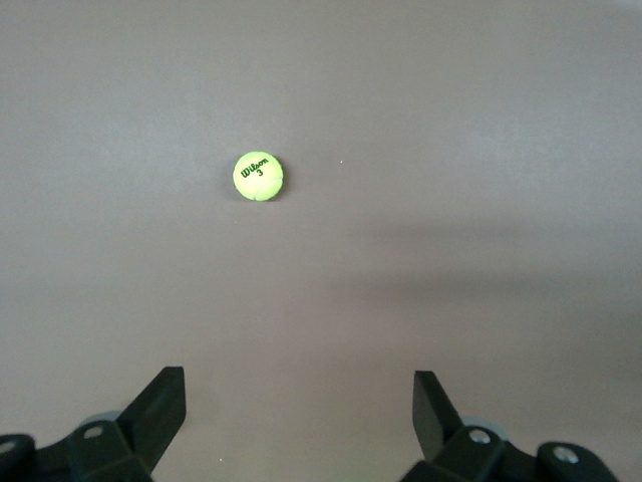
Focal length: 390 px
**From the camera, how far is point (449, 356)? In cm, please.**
Around 64.1 cm

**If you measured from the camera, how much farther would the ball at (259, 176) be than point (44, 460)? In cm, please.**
Around 42.2 cm

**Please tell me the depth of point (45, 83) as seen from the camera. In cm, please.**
Around 55.3 cm

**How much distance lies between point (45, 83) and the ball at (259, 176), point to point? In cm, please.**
Around 34.3 cm

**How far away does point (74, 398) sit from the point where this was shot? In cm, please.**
Around 63.1 cm

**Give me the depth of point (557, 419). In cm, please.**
Around 66.6 cm

